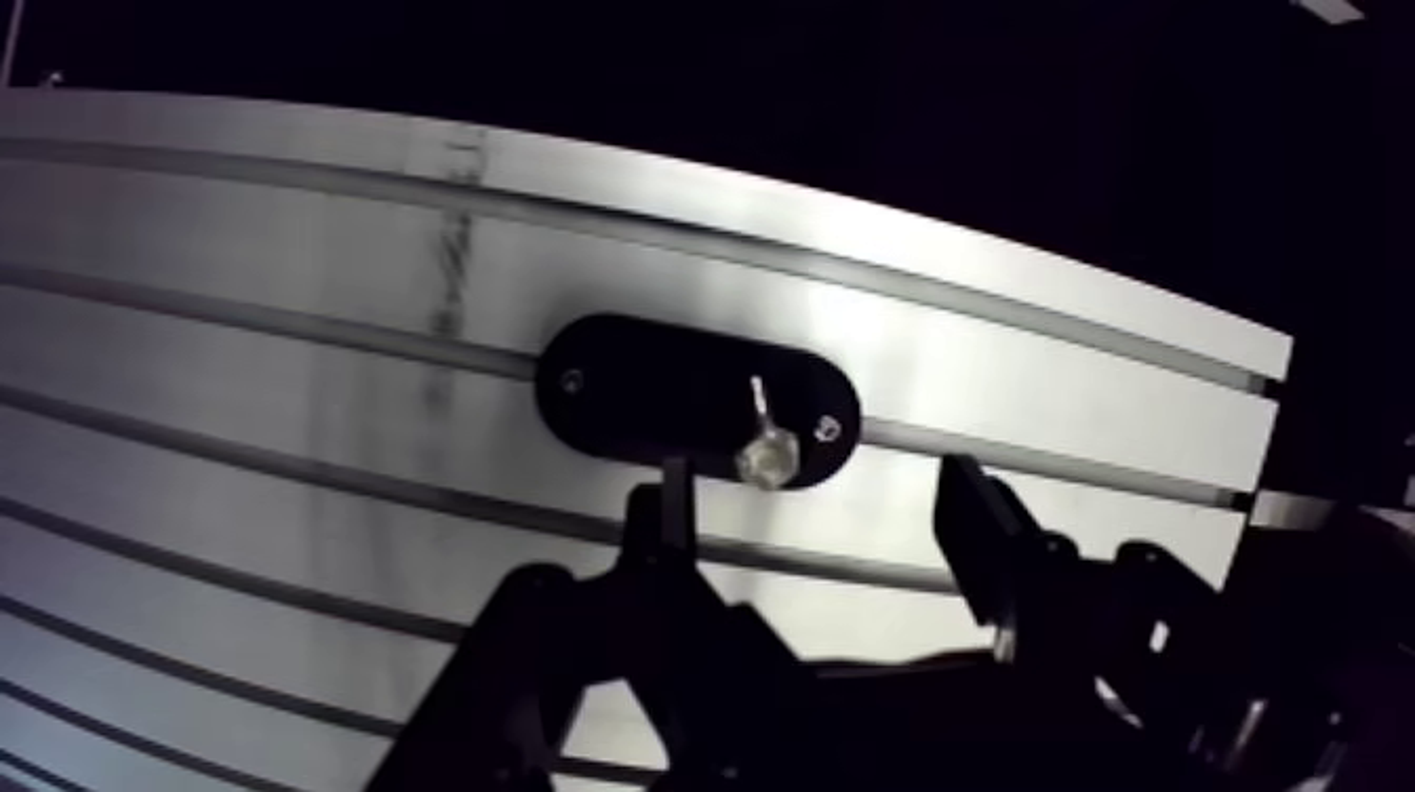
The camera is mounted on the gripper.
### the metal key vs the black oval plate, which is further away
black oval plate

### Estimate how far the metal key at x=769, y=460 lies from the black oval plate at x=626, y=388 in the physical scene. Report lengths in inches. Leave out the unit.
2.3

